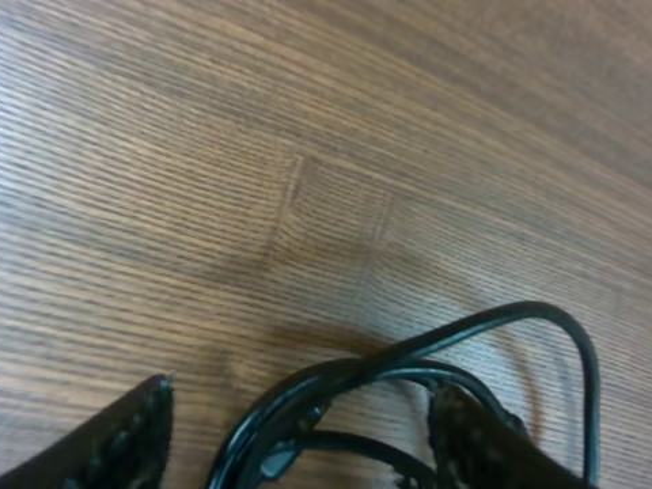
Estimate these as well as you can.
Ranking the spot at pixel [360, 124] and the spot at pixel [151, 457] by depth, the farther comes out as the spot at pixel [360, 124].
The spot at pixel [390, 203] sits 0.163 meters from the camera.
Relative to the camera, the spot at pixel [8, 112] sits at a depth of 0.117 meters.
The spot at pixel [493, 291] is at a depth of 0.182 meters.
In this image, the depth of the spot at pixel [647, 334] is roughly 0.218 meters.
